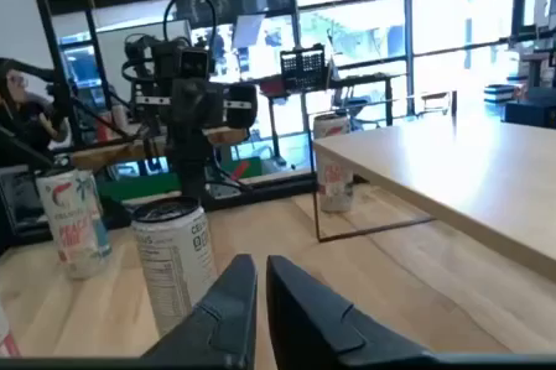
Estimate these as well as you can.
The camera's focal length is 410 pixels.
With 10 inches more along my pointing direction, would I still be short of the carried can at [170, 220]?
No.
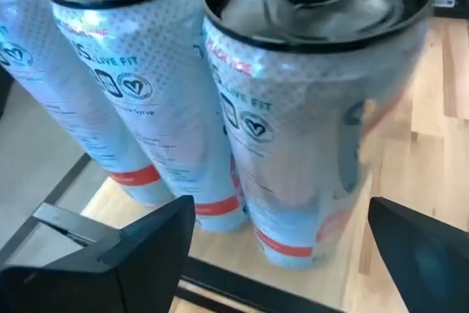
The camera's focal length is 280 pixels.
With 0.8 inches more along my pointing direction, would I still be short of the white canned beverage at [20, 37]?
No.
